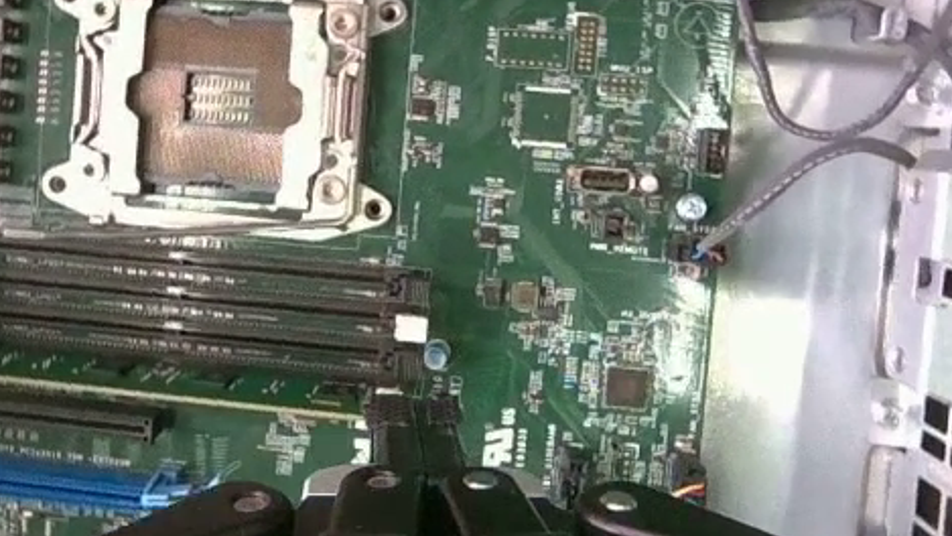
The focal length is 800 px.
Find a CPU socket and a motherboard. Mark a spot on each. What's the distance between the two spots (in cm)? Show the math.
CPU socket: at (220, 96), depth ≈ 23.0 cm
Motherboard: at (151, 153), depth ≈ 23.1 cm
Gap across the image ≈ 2.6 cm
Depth gap = 23.1 - 23.0 = 0.1 cm
Distance = sqrt(gap across the image^2 + depth gap^2) = sqrt(2.6^2 + 0.1^2) = 2.6 cm
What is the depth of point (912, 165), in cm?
23.0
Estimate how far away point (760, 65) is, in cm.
20.1
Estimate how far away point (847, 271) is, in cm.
23.3
